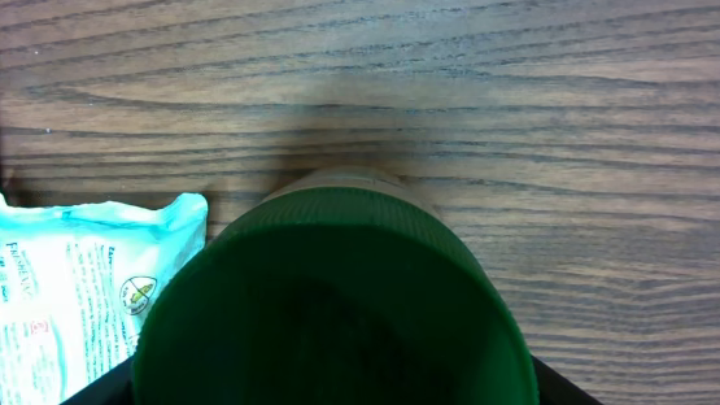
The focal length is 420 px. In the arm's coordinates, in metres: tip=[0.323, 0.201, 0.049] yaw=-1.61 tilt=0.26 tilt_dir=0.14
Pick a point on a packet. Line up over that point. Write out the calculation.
Packet: pixel (81, 262)
Where the gripper would land: (346, 274)
Offset right in the image: about -0.081 m
Offset up in the image: about 0.011 m
Image right, in the arm's axes = (cos(yaw), sin(yaw)) = (cos(-1.61), sin(-1.61)) = (-0.039, -0.999)
Image up, in the arm's axes = (-sin(yaw), cos(yaw)) = (0.999, -0.039)
Move = offset right * image right + offset up * image up = -0.081 * (-0.039, -0.999) + 0.011 * (0.999, -0.039) = (0.014, 0.080) m
Goal = tip + move = (0.323, 0.201) + (0.014, 0.080) = (0.337, 0.281) m
Distance to move = sqrt(0.014^2 + 0.080^2) = 0.081 m
Lined up before the move (within 0.02 m)? 0.081 >= 0.02, so no
